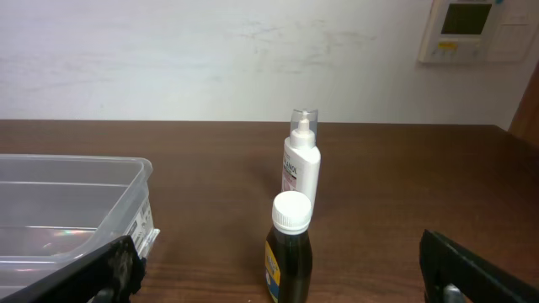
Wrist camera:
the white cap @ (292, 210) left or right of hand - Right
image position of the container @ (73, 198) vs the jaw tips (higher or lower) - Higher
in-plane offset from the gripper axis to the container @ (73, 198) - Left 23.8cm / down 12.0cm
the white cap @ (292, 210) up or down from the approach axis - Down
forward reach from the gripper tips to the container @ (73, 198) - 20.4cm
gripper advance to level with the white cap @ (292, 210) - 9.3cm
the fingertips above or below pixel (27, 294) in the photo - Above
